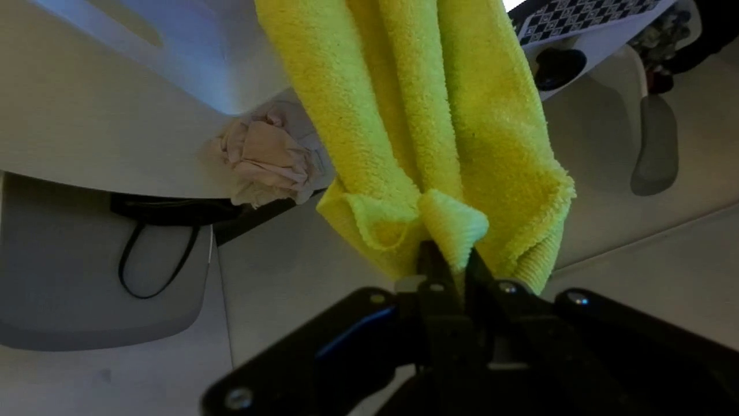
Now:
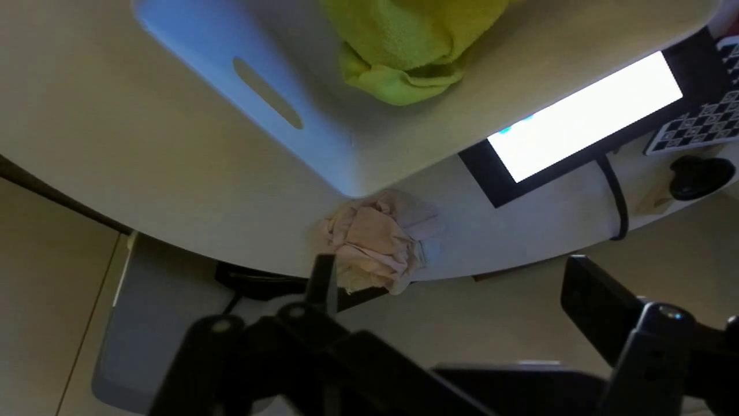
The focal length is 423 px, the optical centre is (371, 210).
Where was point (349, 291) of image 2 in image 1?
[255, 206]
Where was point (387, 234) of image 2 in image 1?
[282, 147]
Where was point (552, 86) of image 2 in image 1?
out of view
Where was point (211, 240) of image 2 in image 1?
[93, 172]
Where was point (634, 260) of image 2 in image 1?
hidden
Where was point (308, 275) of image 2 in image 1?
[211, 195]
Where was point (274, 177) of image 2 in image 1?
[149, 97]
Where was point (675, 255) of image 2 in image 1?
[553, 139]
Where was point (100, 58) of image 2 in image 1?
out of view
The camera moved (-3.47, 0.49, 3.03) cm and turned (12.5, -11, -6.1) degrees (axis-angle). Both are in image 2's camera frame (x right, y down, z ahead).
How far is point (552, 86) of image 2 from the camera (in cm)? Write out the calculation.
Same point in image 1: out of view, so can't triangulate
Depth ≈ 41.3 cm
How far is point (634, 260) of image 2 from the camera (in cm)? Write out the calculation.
Same point in image 1: hidden, so can't triangulate
Depth ≈ 163.9 cm
